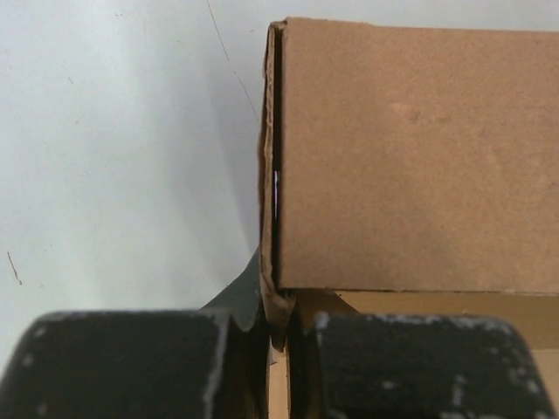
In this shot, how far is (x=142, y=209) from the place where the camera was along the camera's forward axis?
0.244 metres

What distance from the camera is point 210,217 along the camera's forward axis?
0.815ft

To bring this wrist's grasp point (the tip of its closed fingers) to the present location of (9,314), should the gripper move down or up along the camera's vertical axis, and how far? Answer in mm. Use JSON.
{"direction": "down", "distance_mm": 58}

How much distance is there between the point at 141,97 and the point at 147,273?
126mm

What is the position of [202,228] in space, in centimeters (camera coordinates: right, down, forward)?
(-5.9, 1.4, 24.8)

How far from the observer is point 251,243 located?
25.2cm

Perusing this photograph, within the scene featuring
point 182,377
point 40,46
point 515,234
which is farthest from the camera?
point 40,46

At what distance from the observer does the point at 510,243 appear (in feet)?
0.293

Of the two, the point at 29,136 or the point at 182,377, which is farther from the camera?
the point at 29,136

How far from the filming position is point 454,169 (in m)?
0.095

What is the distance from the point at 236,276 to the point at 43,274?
5.42 inches

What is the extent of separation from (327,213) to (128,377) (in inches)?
2.66

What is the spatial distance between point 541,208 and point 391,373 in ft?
0.287

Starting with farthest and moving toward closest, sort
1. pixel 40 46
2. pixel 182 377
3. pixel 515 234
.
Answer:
pixel 40 46 → pixel 515 234 → pixel 182 377

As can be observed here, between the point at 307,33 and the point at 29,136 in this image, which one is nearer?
the point at 307,33

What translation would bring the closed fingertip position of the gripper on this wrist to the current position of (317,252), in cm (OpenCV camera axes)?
(1.1, -0.7, -6.2)

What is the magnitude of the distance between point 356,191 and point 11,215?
0.255 meters

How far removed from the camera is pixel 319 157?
0.095 metres

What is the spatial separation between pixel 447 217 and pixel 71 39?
0.263 metres

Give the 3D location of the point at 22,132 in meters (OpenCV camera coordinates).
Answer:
(-0.180, -0.053, 0.233)

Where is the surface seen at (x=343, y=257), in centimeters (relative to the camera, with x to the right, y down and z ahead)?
(1.6, 1.3, 8.8)

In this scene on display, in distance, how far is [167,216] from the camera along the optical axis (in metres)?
0.246

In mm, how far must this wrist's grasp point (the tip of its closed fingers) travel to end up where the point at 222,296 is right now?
61

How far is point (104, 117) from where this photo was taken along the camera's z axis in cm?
23.7

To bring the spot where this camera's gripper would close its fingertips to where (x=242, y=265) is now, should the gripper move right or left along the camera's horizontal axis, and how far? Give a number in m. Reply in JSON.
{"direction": "left", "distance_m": 0.028}

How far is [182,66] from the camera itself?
0.784 ft
